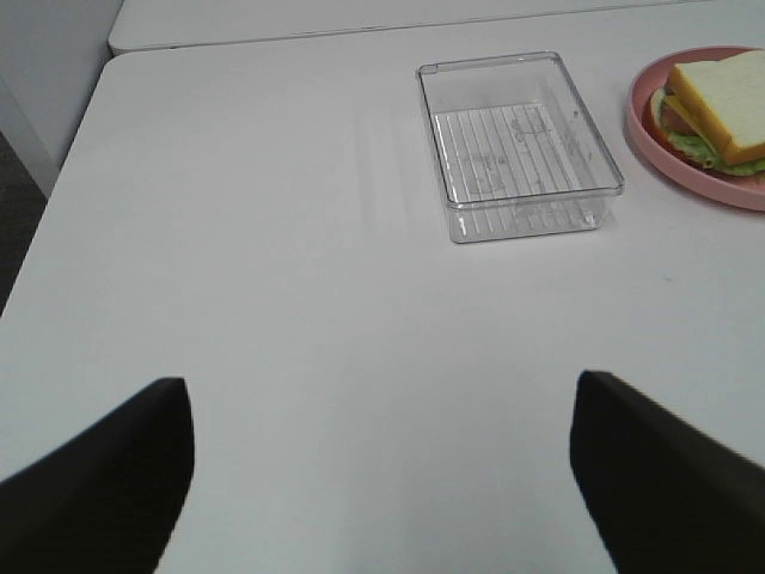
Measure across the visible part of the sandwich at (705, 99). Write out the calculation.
Physical span: about 9.7 cm
Endpoints: (705, 61), (705, 169)
Span in the image = 169 - 61 = 108 px
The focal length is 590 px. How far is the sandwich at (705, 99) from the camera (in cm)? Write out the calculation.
Distance from the camera = focal length * physical span / span in the image = 590 * 9.7 / 108 = 53.0 cm
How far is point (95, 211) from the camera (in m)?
0.52
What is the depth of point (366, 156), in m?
0.55
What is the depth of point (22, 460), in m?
0.37
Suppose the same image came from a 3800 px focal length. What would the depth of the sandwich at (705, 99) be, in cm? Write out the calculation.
Distance from the camera = focal length * physical span / span in the image = 3800 * 9.7 / 108 = 341.3 cm
